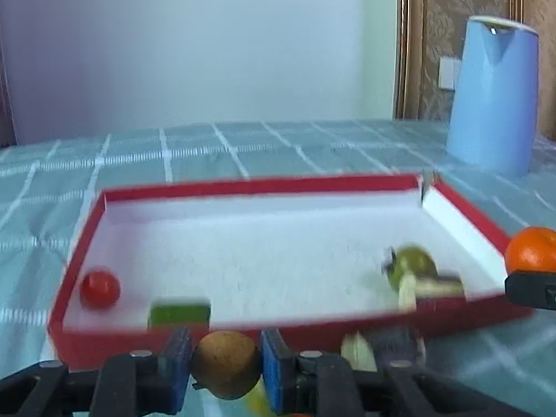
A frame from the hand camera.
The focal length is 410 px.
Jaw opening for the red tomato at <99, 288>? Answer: 2.7 cm, roughly.
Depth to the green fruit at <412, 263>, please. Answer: The camera is 25.2 cm from the green fruit at <412, 263>.
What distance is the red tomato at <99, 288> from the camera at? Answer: It's about 25.0 cm away.
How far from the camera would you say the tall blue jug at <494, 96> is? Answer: About 48.3 cm.
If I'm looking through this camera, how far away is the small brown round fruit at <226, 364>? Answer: 13.0 cm.
